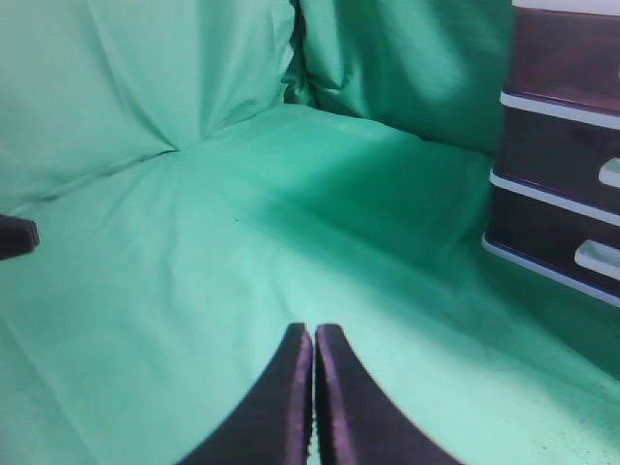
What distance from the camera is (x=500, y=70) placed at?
763mm

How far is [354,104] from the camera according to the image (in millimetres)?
1016

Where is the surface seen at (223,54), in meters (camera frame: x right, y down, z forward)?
(-0.173, -0.312, 0.931)

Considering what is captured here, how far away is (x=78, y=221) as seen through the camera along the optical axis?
77.7 centimetres

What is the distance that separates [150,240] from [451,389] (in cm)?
47.0

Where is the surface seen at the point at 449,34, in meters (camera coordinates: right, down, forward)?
(0.230, -0.303, 0.804)

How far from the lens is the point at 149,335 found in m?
0.537

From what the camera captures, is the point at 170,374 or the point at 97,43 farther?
the point at 97,43

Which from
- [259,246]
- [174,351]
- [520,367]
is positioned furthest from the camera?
[259,246]

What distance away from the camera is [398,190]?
29.18 inches

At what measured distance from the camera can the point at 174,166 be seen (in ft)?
3.003

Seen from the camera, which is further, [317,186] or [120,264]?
[317,186]

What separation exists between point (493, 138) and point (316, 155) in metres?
0.308

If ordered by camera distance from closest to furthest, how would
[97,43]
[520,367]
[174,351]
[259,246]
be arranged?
[520,367], [174,351], [259,246], [97,43]

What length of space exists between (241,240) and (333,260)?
0.145 m

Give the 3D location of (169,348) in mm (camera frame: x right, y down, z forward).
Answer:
(-155, 145, 517)

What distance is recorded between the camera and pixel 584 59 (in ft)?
1.384

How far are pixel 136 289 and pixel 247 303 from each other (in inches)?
6.17

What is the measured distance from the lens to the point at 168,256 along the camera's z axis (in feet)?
2.181

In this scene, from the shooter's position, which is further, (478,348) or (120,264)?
(120,264)

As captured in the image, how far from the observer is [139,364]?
502mm

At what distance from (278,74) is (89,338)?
715 millimetres

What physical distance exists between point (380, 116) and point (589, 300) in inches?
23.10
